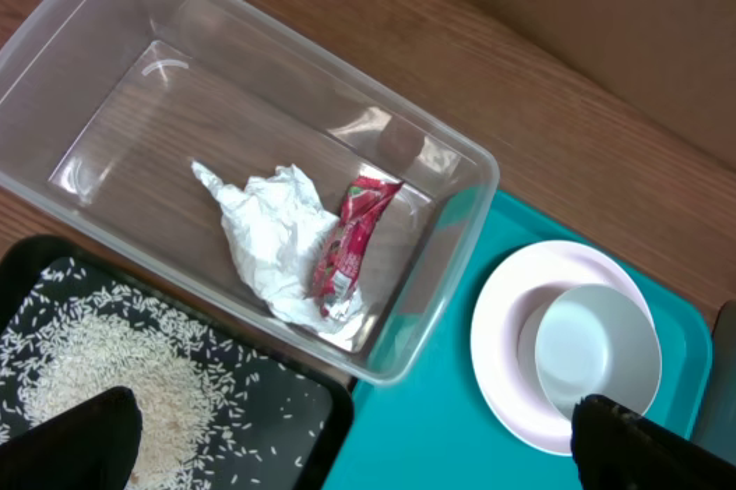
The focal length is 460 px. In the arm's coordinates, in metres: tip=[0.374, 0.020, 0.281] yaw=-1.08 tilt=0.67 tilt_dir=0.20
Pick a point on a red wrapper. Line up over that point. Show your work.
Red wrapper: pixel (372, 193)
Going straight down, the gripper lands at: (280, 356)
Error right in the image: about 0.072 m
Error up in the image: about 0.139 m
Image right, in the arm's axes = (cos(yaw), sin(yaw)) = (cos(-1.08), sin(-1.08)) = (0.471, -0.882)
Image up, in the arm's axes = (-sin(yaw), cos(yaw)) = (0.882, 0.471)
Move = error right * image right + error up * image up = 0.072 * (0.471, -0.882) + 0.139 * (0.882, 0.471) = (0.157, 0.002) m
Goal = tip + move = (0.374, 0.020) + (0.157, 0.002) = (0.531, 0.022) m
Length of the move = sqrt(0.157^2 + 0.002^2) = 0.157 m
Lined up already (within 0.02 m)? 0.157 >= 0.02, so no
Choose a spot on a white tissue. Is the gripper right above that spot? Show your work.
White tissue: pixel (278, 224)
Going straight down, the gripper lands at: (280, 356)
Error right in the image: about -0.008 m
Error up in the image: about 0.100 m
Image right, in the arm's axes = (cos(yaw), sin(yaw)) = (cos(-1.08), sin(-1.08)) = (0.471, -0.882)
Image up, in the arm's axes = (-sin(yaw), cos(yaw)) = (0.882, 0.471)
Move = error right * image right + error up * image up = -0.008 * (0.471, -0.882) + 0.100 * (0.882, 0.471) = (0.084, 0.054) m
Goal = tip + move = (0.374, 0.020) + (0.084, 0.054) = (0.458, 0.074) m
Length of the move = sqrt(0.084^2 + 0.054^2) = 0.100 m
Lined up (within 0.02 m)? 0.100 >= 0.02, so no
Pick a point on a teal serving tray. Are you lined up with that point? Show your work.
Teal serving tray: pixel (430, 451)
Going straight down, the gripper lands at: (280, 356)
Error right in the image: about 0.130 m
Error up in the image: about -0.080 m
Image right, in the arm's axes = (cos(yaw), sin(yaw)) = (cos(-1.08), sin(-1.08)) = (0.471, -0.882)
Image up, in the arm's axes = (-sin(yaw), cos(yaw)) = (0.882, 0.471)
Move = error right * image right + error up * image up = 0.130 * (0.471, -0.882) + (-0.080) * (0.882, 0.471) = (-0.009, -0.152) m
Goal = tip + move = (0.374, 0.020) + (-0.009, -0.152) = (0.365, -0.132) m
Length of the move = sqrt((-0.009)^2 + (-0.152)^2) = 0.152 m
Lined up (within 0.02 m)? 0.152 >= 0.02, so no
